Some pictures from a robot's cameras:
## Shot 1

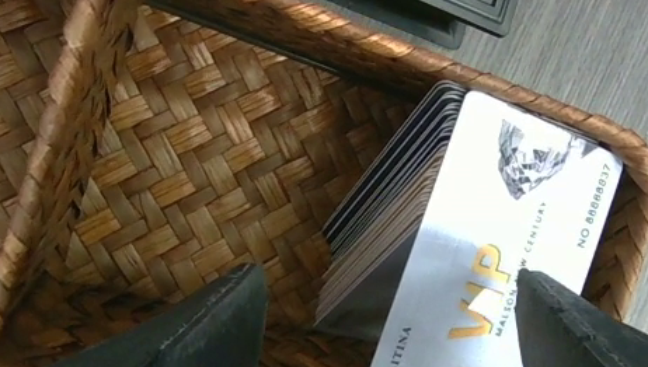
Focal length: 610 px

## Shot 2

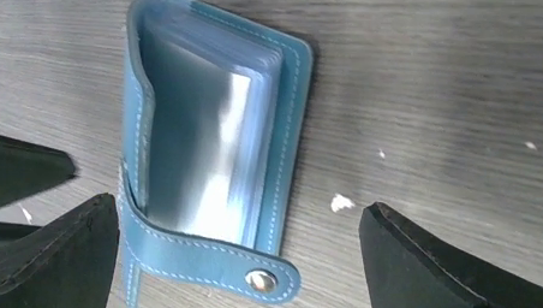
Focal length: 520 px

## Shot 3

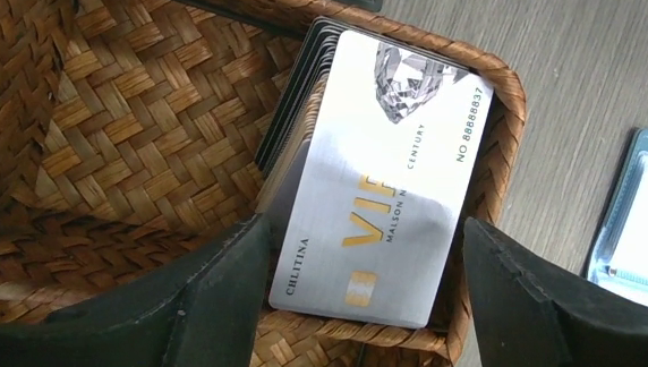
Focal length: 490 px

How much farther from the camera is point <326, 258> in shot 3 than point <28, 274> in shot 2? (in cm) 6.0
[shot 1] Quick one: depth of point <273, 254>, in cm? 21.4
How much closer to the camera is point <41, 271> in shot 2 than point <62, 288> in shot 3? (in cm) 5.2
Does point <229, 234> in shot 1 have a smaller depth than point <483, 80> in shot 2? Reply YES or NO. NO.
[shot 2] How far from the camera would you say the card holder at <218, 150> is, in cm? 19.3
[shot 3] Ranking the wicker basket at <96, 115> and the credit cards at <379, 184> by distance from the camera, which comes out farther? wicker basket
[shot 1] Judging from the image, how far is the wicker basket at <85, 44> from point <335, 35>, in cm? 5.1
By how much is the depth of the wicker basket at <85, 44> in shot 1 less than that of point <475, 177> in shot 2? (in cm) 3.0
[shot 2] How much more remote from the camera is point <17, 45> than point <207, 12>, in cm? 10.8
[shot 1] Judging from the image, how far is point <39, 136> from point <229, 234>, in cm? 9.5
